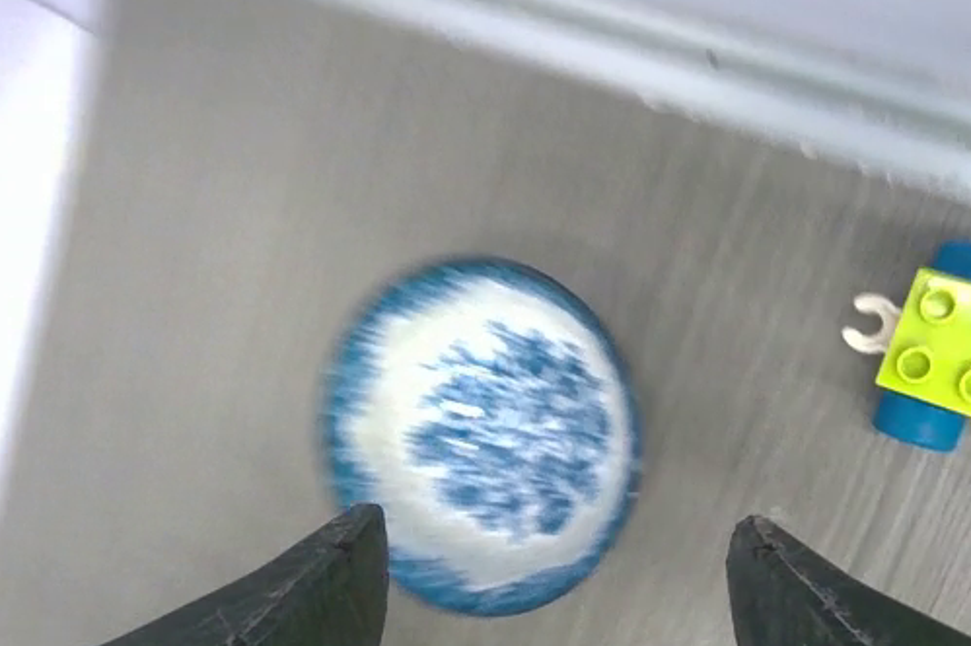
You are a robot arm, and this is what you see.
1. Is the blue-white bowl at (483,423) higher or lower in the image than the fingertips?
higher
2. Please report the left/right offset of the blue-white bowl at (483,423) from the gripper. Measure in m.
0.031 left
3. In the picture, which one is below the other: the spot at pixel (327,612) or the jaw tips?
the spot at pixel (327,612)
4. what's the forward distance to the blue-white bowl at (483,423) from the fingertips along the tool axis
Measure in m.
0.127
